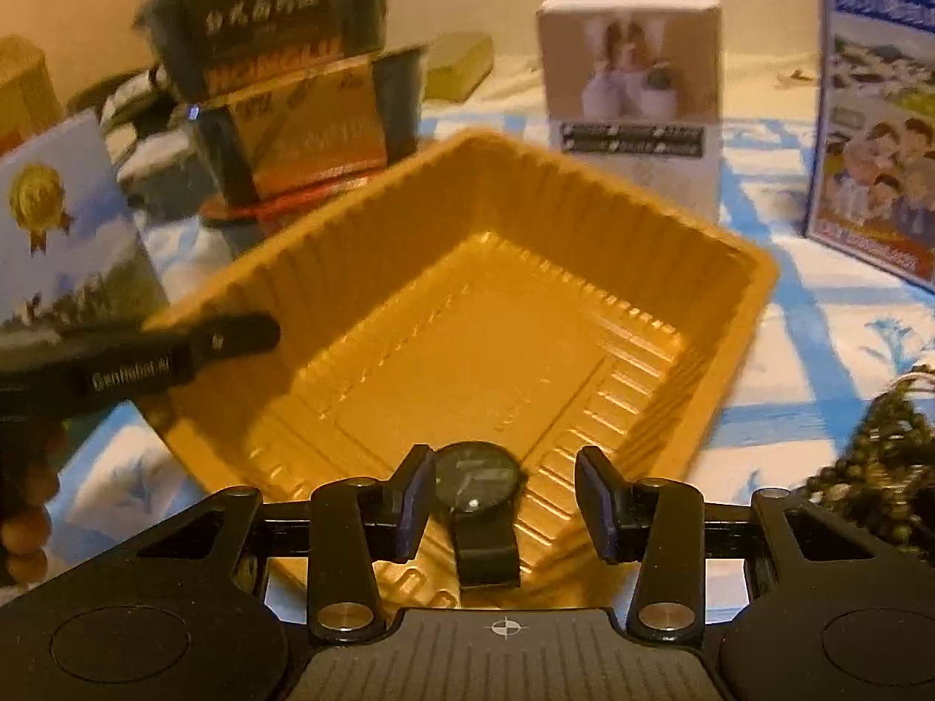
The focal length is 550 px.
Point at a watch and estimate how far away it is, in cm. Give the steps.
Pixel: (479, 477)
Edges: (443, 513), (514, 515)
Apparent size = sqrt((514 - 443)^2 + (515 - 513)^2) = 71 px
Physical size: about 2.9 cm
Distance = focal length * physical size / apparent size = 550 * 2.9 / 71 = 22.5 cm
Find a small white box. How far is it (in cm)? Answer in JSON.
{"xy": [630, 60], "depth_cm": 35.2}
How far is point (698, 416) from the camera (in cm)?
20.1
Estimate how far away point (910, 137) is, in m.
0.286
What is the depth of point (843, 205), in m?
0.357
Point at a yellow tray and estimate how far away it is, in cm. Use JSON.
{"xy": [496, 291], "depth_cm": 33.6}
